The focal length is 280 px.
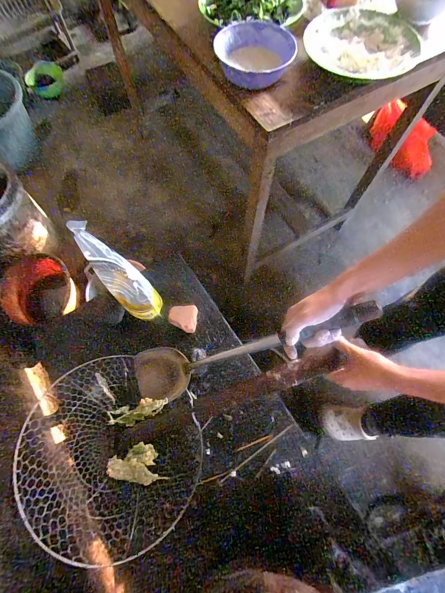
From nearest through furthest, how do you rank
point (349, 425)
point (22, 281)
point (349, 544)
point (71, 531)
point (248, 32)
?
point (71, 531), point (349, 544), point (248, 32), point (349, 425), point (22, 281)

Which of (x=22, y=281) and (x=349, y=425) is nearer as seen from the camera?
(x=349, y=425)

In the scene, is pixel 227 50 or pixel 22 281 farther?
pixel 22 281

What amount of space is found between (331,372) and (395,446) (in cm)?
86.1

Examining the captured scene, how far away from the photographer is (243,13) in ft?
1.924

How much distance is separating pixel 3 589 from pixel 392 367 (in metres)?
0.839

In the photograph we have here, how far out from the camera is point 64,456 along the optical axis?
492 millimetres

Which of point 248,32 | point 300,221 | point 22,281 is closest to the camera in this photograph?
point 248,32

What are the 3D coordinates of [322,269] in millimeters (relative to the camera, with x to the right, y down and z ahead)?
(489, -130, 1365)

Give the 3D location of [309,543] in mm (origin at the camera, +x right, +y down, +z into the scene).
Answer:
(149, 423, 477)

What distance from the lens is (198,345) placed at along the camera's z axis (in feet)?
2.129

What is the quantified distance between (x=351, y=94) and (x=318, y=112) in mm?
88

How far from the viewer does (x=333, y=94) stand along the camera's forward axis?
0.539 metres

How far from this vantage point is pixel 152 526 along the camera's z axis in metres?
0.481

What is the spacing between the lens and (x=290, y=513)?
513 mm

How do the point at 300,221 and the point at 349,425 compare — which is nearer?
the point at 349,425

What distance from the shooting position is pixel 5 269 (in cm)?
117.7

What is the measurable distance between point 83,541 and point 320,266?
1.275 m

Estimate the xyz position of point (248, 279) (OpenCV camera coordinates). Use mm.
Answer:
(119, -80, 1290)

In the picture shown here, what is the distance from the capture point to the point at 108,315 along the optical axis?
1224 millimetres

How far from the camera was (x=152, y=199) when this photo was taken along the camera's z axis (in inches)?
63.74

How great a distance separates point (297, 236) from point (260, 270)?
0.721ft

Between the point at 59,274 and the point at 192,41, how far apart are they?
1047mm
